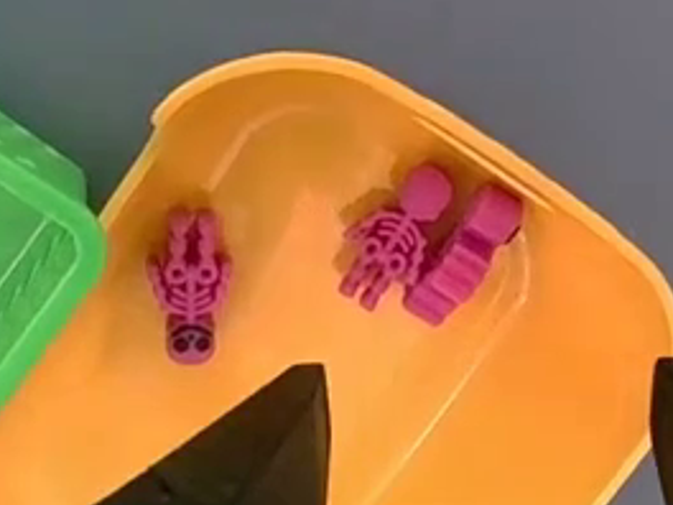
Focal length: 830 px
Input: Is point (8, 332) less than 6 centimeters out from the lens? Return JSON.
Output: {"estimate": false}
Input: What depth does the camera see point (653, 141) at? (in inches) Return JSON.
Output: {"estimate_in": 7.4}
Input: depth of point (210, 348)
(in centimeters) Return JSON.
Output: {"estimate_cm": 18.8}
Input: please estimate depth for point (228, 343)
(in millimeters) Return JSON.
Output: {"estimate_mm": 199}
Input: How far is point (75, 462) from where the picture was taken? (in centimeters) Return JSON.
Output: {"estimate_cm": 20.8}
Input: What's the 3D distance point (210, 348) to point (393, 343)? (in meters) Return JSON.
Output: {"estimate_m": 0.044}
